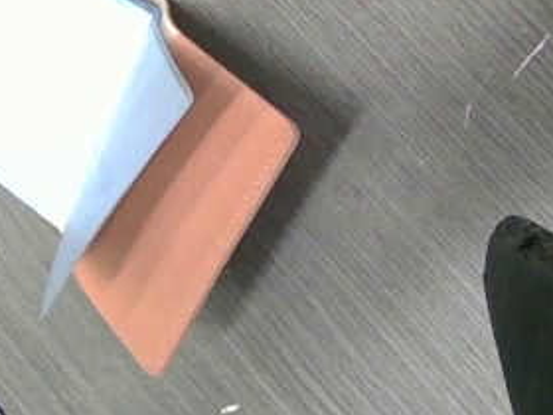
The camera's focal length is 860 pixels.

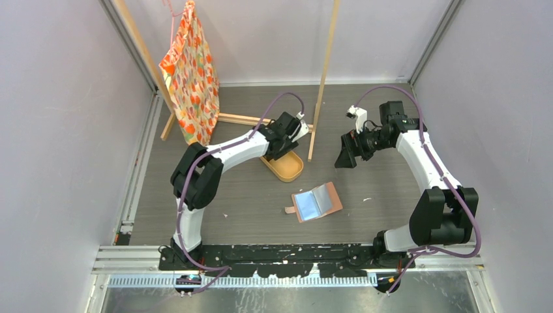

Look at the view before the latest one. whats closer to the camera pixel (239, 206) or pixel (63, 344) pixel (239, 206)
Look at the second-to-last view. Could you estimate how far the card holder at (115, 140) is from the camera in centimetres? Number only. 29.2
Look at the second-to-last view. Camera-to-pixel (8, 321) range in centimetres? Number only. 36.6
